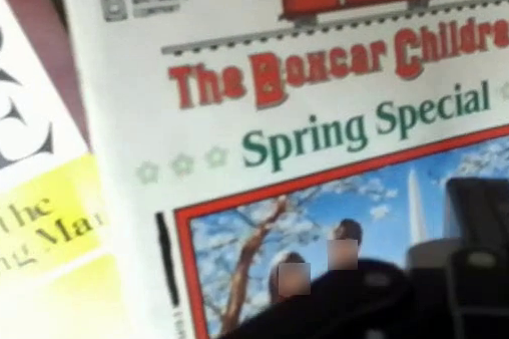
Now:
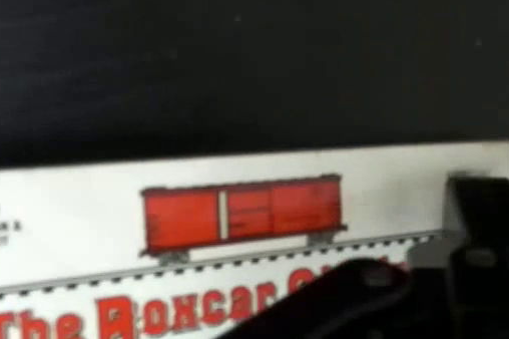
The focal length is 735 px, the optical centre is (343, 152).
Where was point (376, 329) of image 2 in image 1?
on the gripper
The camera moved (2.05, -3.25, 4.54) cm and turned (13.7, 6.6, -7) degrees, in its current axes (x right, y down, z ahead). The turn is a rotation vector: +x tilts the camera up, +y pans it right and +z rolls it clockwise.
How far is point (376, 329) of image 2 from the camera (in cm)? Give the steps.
Same point in image 1: it moves with the camera, so can't triangulate
Estimated depth ≈ 11.5 cm
